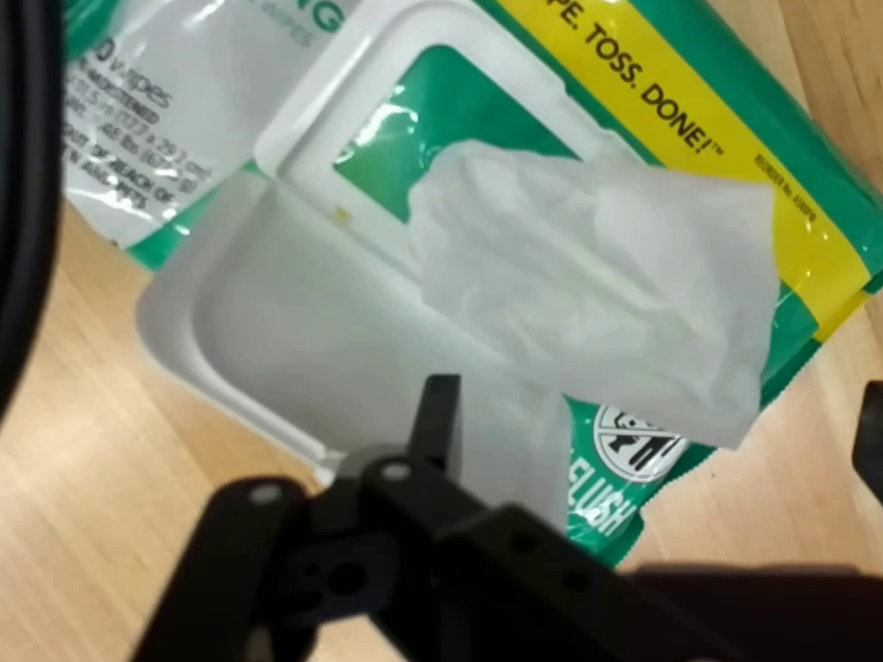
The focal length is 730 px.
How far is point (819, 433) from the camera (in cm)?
28.7
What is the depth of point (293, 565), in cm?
10.2
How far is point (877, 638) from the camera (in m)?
0.086
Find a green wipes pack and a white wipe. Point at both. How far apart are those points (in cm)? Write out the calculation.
Green wipes pack: pixel (197, 43), depth ≈ 16.4 cm
White wipe: pixel (596, 263), depth ≈ 16.4 cm
Gap in the image plane ≈ 10.2 cm
Depth gap = 16.4 - 16.4 = 0.0 cm
Distance = sqrt(gap in the image plane^2 + depth gap^2) = sqrt(10.2^2 + 0.0^2) = 10.2 cm
